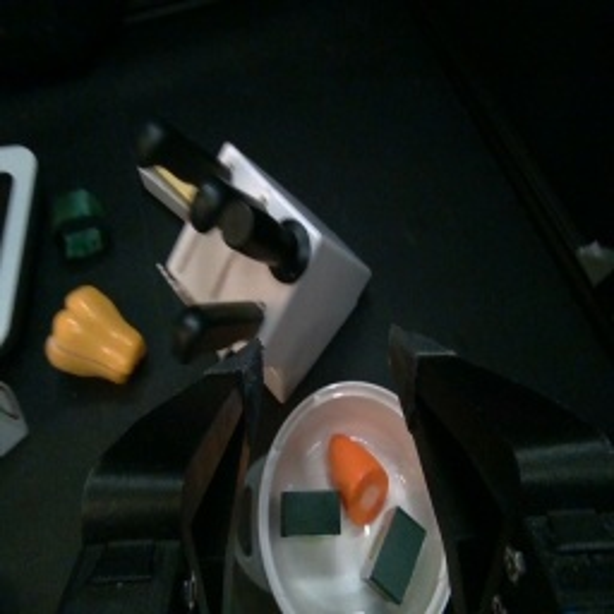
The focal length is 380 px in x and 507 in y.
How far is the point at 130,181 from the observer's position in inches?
17.47

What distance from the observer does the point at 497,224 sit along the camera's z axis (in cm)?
44.2

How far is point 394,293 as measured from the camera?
0.400 m

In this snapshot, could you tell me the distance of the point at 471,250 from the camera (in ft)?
1.398

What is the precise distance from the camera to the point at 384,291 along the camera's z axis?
0.401m

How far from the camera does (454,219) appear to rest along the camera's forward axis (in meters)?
0.442

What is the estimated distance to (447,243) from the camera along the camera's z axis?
1.403 ft

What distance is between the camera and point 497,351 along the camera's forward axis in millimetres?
380

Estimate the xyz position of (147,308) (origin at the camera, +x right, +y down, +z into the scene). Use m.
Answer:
(-0.162, 0.000, 0.382)

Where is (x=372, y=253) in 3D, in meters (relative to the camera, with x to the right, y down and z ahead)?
(0.074, -0.046, 0.419)

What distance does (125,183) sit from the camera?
443 mm
